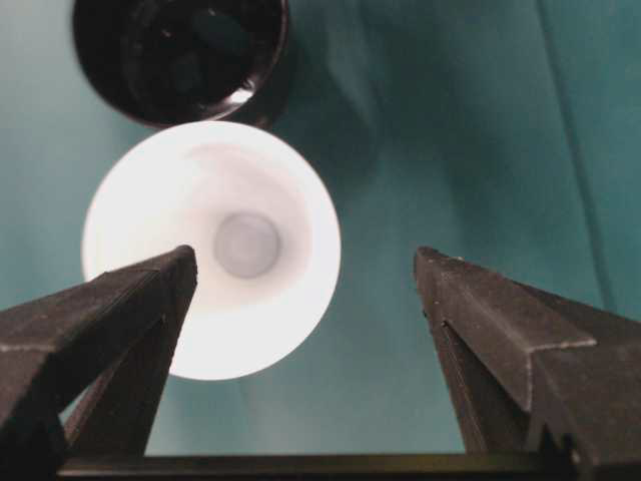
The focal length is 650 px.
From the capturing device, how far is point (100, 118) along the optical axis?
28.3 cm

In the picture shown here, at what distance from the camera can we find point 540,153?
27.4cm

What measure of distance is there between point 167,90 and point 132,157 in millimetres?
80

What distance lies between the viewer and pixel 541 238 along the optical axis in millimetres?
274

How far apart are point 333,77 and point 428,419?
151 millimetres

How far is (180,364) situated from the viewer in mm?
206

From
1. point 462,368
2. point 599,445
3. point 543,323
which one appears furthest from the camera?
point 462,368

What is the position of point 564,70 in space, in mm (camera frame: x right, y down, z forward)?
(104, -76, 274)

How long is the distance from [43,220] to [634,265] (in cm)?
25.3

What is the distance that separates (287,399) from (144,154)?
0.412 feet

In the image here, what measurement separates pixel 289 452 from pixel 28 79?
198 mm

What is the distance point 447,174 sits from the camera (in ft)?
0.905

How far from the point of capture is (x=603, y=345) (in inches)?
3.38

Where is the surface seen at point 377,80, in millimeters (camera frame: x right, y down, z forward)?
(26, -72, 278)

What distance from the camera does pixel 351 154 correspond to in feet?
0.912

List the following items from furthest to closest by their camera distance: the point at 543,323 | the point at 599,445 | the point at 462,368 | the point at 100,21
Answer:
the point at 100,21, the point at 462,368, the point at 543,323, the point at 599,445

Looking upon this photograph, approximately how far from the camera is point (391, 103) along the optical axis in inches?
10.91

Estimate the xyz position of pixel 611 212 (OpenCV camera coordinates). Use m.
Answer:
(0.124, -0.016, 0.273)

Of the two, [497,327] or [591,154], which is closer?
[497,327]

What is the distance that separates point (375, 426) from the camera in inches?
10.94

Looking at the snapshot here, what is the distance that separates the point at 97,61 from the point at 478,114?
0.153m

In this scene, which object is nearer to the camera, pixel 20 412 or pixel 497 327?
pixel 20 412

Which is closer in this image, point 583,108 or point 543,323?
point 543,323
